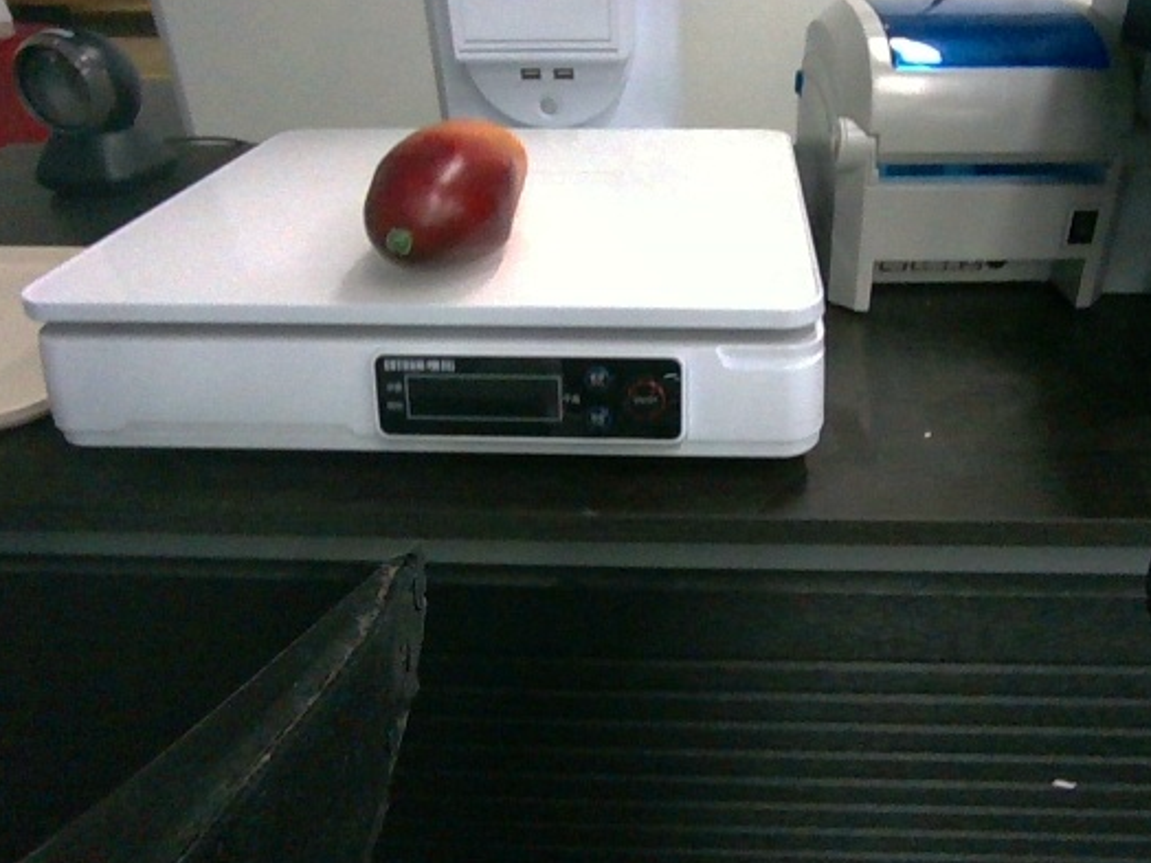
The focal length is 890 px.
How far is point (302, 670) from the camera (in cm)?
8.2
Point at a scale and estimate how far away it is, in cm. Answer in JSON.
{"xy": [440, 370], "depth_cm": 37.8}
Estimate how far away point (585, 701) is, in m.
0.442
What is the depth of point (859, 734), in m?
0.448
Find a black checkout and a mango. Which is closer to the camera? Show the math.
Black checkout: pixel (963, 466), depth ≈ 42.2 cm
Mango: pixel (440, 192), depth ≈ 36.7 cm
Comparison: 36.7 < 42.2
Answer: mango
